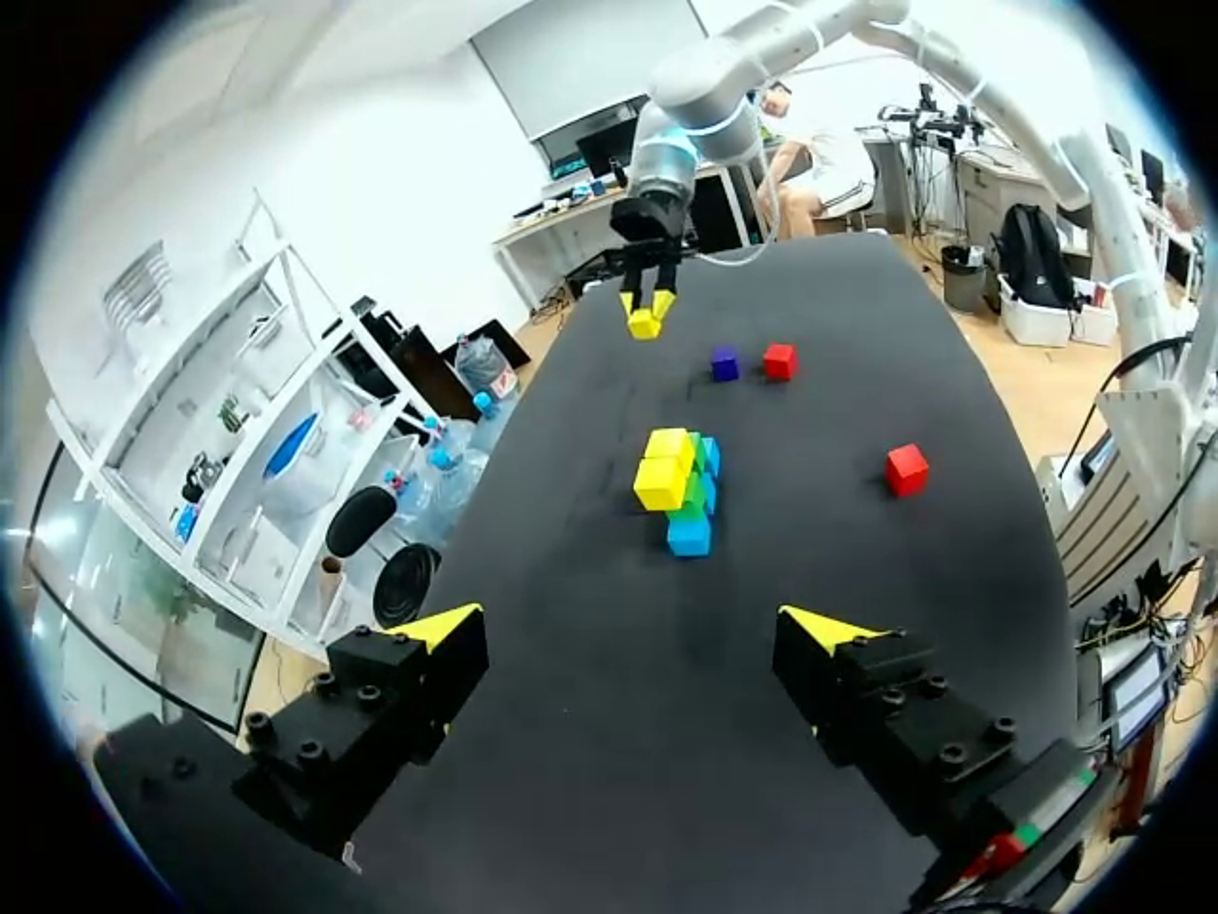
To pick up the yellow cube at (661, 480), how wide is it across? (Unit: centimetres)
4.0 cm
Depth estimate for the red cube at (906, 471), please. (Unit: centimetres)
27.9 cm
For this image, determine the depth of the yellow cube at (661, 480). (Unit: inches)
12.0 in
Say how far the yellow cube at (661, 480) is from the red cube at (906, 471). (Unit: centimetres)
21.1 cm
